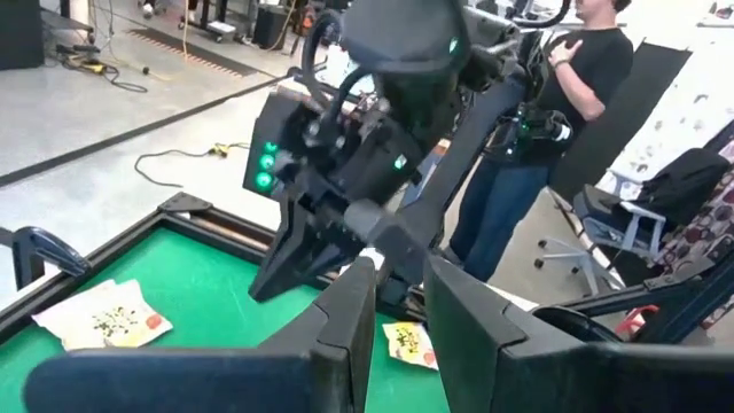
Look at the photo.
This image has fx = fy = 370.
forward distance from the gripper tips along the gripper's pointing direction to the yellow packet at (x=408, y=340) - 12.8 in.
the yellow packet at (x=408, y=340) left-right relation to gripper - Right.
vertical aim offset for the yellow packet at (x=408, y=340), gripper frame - 11.4 in down.
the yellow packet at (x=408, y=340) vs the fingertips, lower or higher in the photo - Lower.
